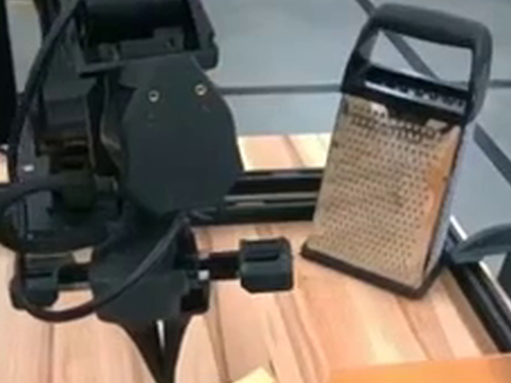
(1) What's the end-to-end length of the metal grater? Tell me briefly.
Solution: My estimate is 0.246 metres.
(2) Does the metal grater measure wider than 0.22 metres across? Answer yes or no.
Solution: No.
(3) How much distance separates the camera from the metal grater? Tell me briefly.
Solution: The metal grater sits about 0.611 metres away.
